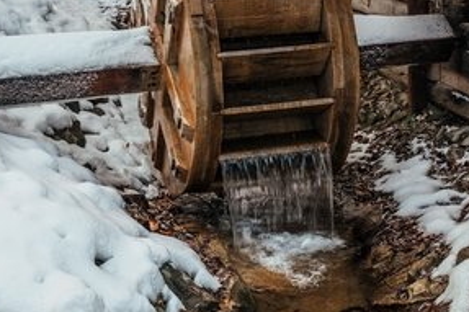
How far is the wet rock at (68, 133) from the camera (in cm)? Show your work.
Opposite edges: (50, 136), (84, 136)
Physical size ≈ 27.4 cm
Size in the image = 84 - 50 = 34 px
Focal length ≈ 940 px
Distance = focal length × physical size / size in the image = 940 × 27.4 / 34 = 757.5 cm
